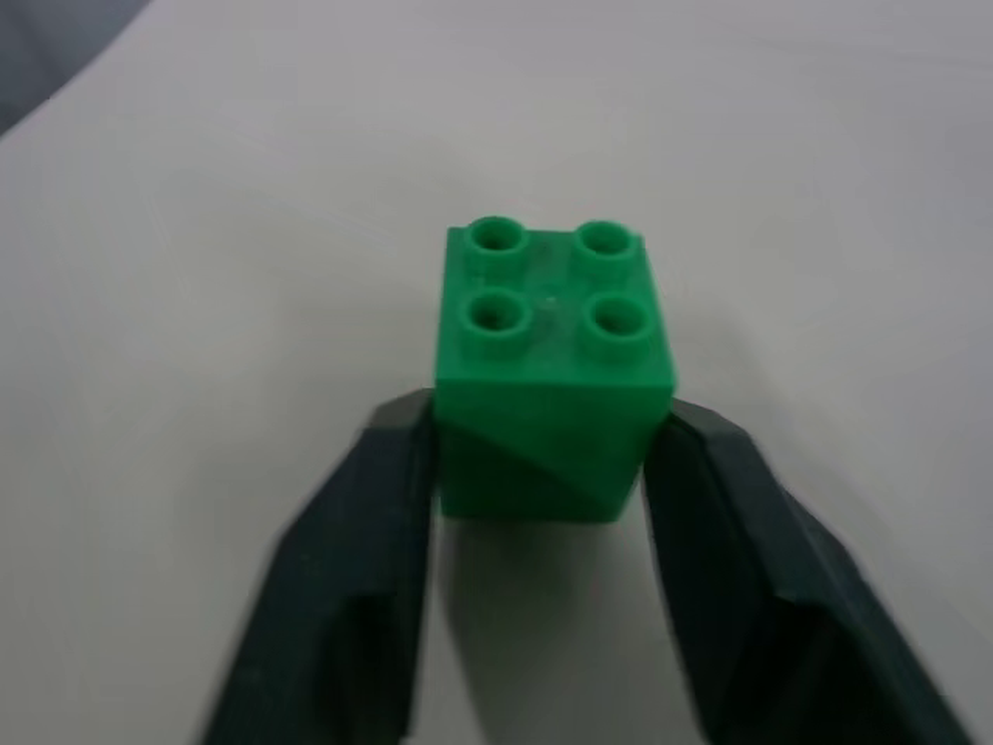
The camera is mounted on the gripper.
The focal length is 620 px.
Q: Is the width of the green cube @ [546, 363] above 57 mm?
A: Nope.
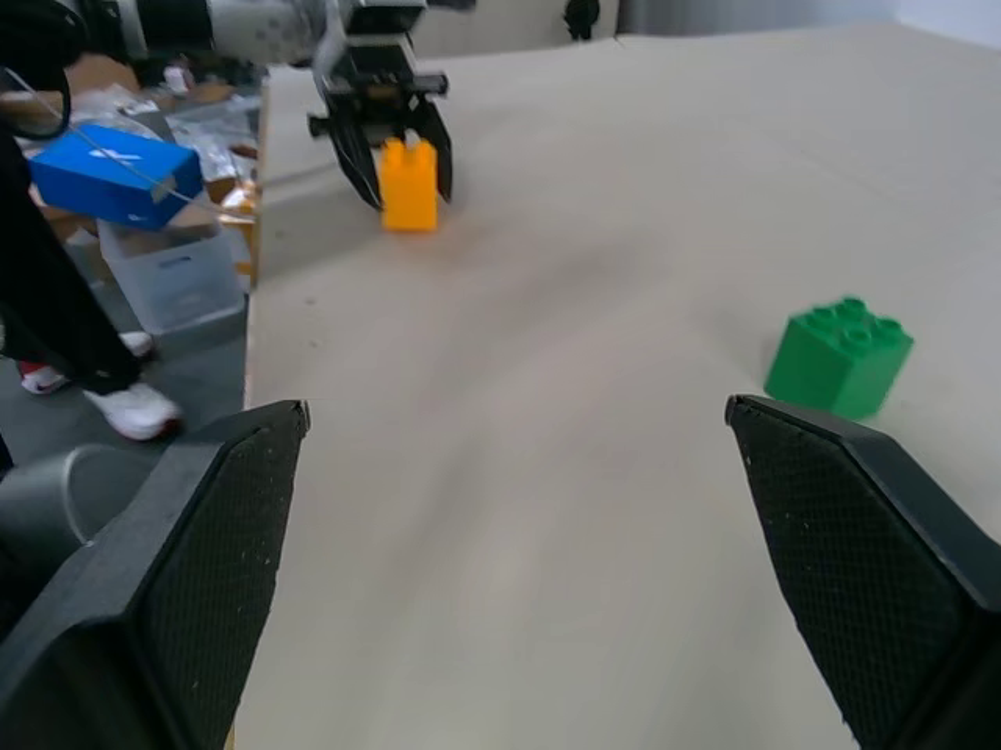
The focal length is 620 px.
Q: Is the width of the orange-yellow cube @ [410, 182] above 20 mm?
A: Yep.
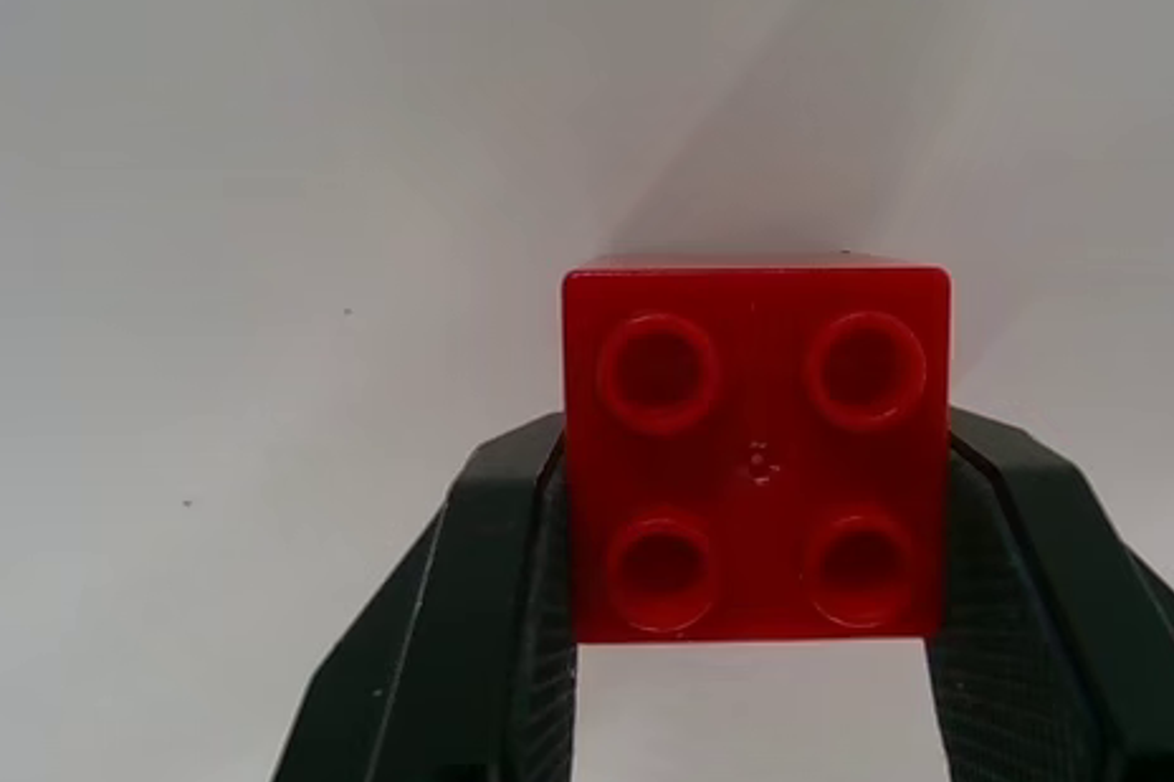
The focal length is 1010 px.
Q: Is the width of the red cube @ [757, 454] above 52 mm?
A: Nope.
